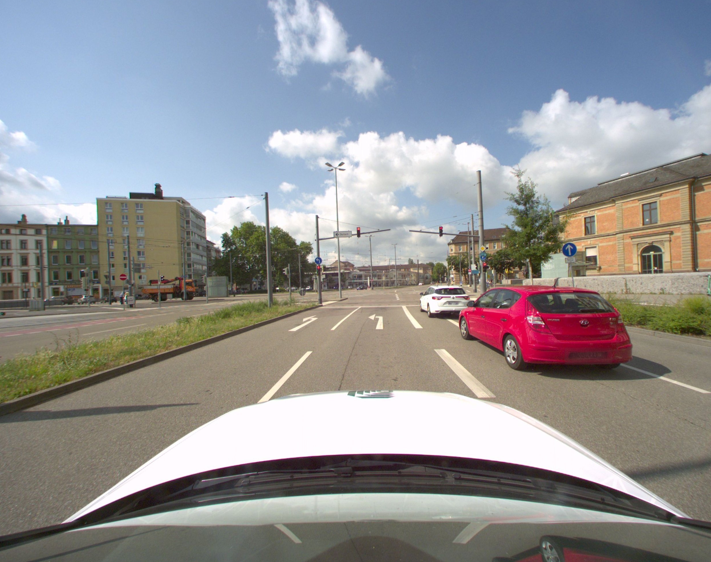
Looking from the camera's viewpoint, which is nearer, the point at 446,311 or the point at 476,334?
the point at 476,334

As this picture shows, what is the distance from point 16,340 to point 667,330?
67.0 ft

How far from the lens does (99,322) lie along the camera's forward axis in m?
15.7

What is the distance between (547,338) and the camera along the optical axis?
422 centimetres

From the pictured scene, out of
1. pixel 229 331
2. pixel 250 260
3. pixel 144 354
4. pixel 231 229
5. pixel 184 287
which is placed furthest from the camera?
pixel 231 229

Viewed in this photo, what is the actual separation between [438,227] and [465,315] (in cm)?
1699

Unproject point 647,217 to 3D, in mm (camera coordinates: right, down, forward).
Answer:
(38250, -8150, 34948)

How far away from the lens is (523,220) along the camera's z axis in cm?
1439

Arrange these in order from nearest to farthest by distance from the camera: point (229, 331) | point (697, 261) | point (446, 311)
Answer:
point (229, 331)
point (446, 311)
point (697, 261)

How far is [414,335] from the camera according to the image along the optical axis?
8.11 meters

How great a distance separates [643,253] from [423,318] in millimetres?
36035

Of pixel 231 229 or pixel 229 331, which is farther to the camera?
pixel 231 229

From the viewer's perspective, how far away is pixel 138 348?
21.7 ft

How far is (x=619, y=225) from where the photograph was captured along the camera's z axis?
3278 cm

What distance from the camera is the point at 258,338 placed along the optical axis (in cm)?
810

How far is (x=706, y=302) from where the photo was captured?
22.1ft

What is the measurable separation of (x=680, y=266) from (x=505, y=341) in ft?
128

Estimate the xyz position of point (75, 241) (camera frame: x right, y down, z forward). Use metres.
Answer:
(-61.14, -8.52, 63.83)

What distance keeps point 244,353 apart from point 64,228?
8444cm

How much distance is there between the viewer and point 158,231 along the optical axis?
66.7 metres

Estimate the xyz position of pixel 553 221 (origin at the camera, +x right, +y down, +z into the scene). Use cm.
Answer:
(1027, -303, 1408)

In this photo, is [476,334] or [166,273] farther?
[166,273]

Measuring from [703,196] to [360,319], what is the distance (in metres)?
39.6
